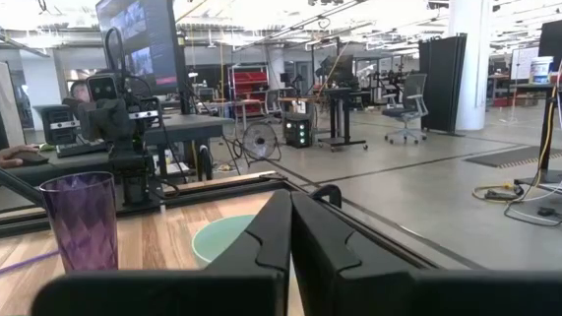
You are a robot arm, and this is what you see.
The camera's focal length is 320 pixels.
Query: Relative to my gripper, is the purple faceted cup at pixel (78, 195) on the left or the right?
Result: left
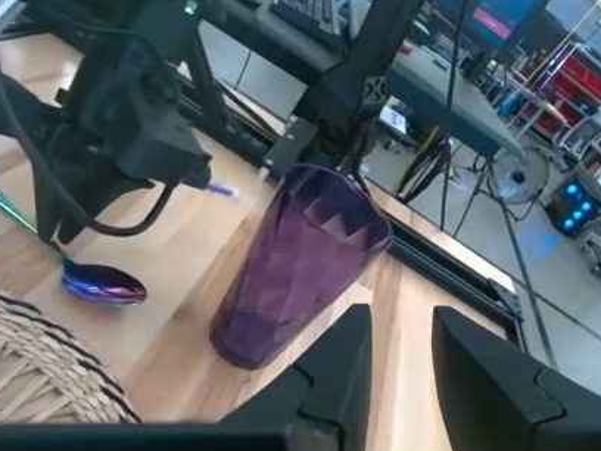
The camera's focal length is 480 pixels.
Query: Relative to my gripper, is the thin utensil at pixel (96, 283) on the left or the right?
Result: left
